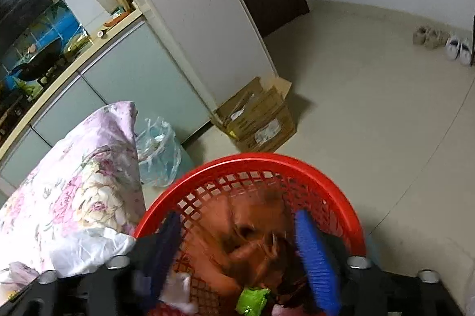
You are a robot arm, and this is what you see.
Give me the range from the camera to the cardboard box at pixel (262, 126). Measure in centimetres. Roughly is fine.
In this image, the depth of the cardboard box at pixel (262, 126) is roughly 102 centimetres.

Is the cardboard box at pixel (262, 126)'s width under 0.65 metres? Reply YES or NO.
YES

